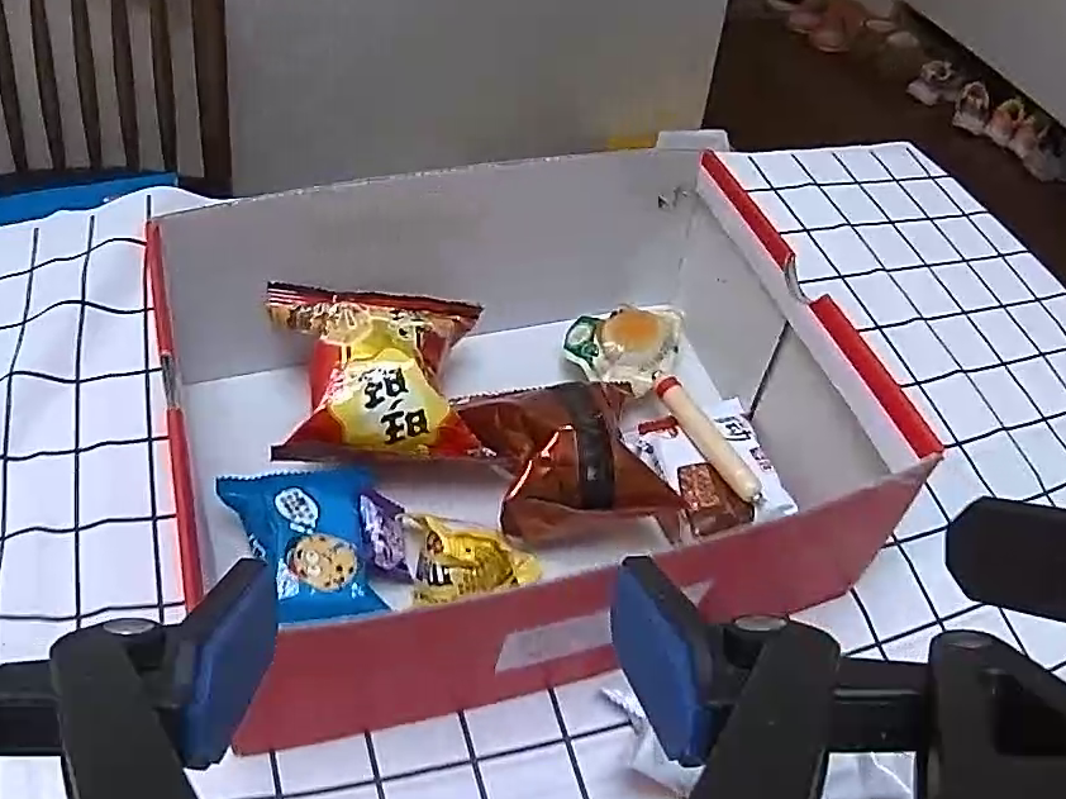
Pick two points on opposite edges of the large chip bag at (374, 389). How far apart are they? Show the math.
Real size ≈ 7.3 cm
Endpoints: (373, 293), (376, 453)
Apparent size = √((376 - 373)² + (453 - 293)²) = 160 px
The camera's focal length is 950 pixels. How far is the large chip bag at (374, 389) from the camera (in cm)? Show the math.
Distance = focal length × real size / apparent size = 950 × 7.3 / 160 = 43.3 cm
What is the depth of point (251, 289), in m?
0.443
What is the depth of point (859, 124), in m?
2.212
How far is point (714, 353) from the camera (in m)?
0.489
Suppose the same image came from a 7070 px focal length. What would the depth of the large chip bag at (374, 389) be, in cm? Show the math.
Distance = focal length × real size / apparent size = 7070 × 7.3 / 160 = 322.6 cm
